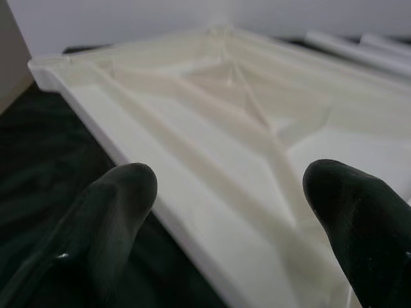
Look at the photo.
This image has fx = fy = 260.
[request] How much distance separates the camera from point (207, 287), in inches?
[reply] Around 5.6in.
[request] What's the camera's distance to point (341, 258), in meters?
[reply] 0.077m.
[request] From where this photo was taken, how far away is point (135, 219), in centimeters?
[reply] Approximately 8.3cm.
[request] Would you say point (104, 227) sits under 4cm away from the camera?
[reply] no
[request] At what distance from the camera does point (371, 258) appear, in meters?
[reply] 0.064m, roughly.
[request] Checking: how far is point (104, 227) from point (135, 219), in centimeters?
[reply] My estimate is 2.1cm.
